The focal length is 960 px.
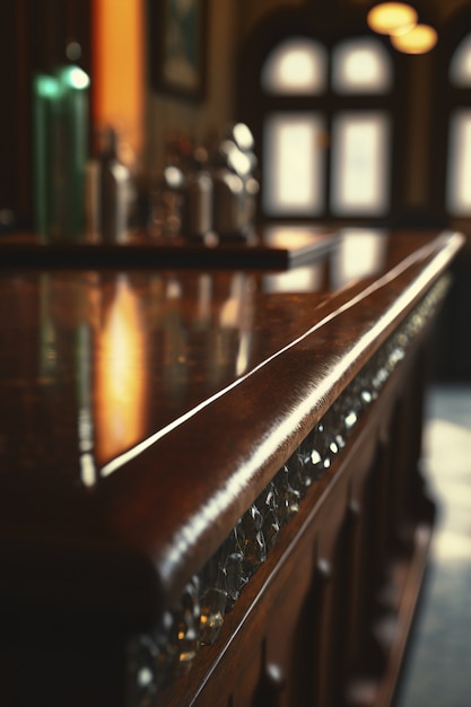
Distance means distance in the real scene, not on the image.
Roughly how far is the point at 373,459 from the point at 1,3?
1948 mm

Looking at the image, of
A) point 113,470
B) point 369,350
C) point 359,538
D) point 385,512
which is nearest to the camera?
point 113,470

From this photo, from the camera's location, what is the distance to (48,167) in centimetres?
283

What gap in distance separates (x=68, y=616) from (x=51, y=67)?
308cm

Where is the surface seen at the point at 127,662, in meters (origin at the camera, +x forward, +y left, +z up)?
(0.44, 0.05, -0.14)

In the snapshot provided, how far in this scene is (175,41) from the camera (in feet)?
20.4

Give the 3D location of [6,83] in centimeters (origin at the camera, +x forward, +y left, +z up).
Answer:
(318, 76, 90)

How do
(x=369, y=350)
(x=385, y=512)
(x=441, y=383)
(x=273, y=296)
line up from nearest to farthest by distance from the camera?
(x=369, y=350), (x=273, y=296), (x=385, y=512), (x=441, y=383)

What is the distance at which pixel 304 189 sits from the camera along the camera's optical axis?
8.84 meters

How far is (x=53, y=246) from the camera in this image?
2.42 metres

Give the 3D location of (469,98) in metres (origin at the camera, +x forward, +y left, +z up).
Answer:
(8.35, -2.04, 2.22)

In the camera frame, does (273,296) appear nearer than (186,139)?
Yes

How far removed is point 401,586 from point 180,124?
4.41 metres

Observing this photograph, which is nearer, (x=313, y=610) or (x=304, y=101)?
(x=313, y=610)

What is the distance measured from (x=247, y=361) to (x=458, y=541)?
3401 millimetres

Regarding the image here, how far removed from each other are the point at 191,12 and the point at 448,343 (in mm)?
3447

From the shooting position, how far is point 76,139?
2.83m

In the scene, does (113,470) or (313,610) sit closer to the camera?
(113,470)

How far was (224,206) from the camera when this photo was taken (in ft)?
9.62

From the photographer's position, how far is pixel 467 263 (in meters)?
8.16

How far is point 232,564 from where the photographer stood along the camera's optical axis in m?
0.62

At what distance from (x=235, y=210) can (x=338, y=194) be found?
19.7 ft

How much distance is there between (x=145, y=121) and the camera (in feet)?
18.8
